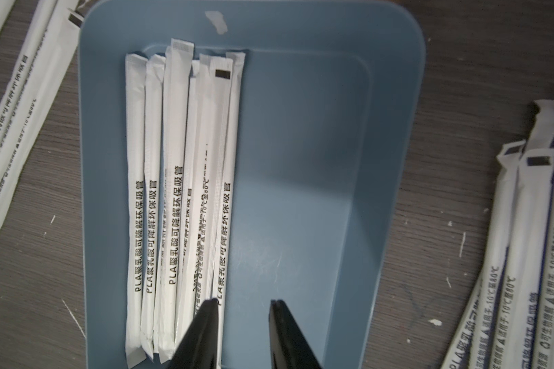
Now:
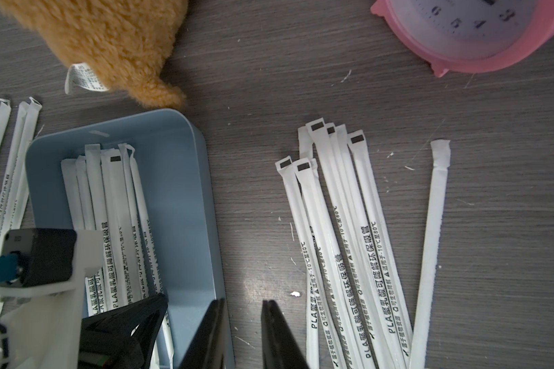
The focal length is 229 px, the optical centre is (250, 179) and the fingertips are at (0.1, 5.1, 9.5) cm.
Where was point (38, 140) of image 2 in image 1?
[107, 3]
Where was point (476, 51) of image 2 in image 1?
out of view
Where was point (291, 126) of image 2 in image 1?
[524, 95]
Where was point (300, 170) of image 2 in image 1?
[532, 165]
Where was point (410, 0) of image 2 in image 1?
out of view
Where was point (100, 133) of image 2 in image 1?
[219, 20]
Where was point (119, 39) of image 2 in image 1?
out of view
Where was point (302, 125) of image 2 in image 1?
[546, 98]
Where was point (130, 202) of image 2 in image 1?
[229, 149]
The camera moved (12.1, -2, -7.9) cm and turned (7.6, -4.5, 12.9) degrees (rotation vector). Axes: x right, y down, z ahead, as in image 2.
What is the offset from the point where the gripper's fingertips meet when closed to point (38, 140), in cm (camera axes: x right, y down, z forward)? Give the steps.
Match in image 1: (107, 3)
Lens distortion: small
Corrected for the turn = (107, 3) rotated by (-7.6, 4.5, -12.9) degrees = (113, 83)
Shift in x = 113 - 38 = 75 px
Pixels from centre = 113 - 250 = -137 px
Depth = (focal length * move right - pixels from centre * move ahead) / shift = (229 * 12.1 - (-137) * (-7.9)) / 75 = (2770.9 - 1082.3) / 75 = 1688.6 / 75 = 22.5 cm
Right of the camera ~ -20.8 cm
Down from the camera ~ -3.5 cm
From the fingertips = (right, down, depth) - fingertips = (-20.8, -3.5, 22.5) - (0.1, 5.1, 9.5) = (-20.9, -8.6, 13.0) cm
Would the fingertips close on that exact spot? no
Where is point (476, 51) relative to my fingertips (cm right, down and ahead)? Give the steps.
Match in image 1: out of view, so can't triangulate
Estimated depth ~ 15.3 cm
Right of the camera ~ 15.1 cm
Down from the camera ~ -8.0 cm
From the fingertips = (right, down, depth) - fingertips = (15.1, -8.0, 15.3) - (0.1, 5.1, 9.5) = (15.0, -13.1, 5.8) cm
Would the fingertips close on that exact spot? no
